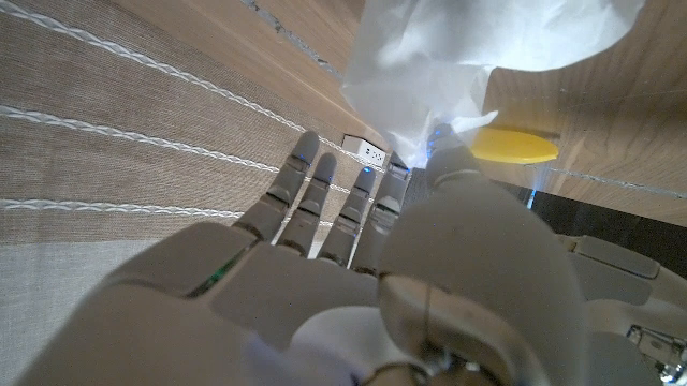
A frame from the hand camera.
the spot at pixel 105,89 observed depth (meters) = 0.326
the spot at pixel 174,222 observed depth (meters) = 0.419
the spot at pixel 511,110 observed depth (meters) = 0.221
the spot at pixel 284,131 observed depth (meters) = 0.527
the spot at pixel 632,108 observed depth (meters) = 0.166
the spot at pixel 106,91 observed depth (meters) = 0.327
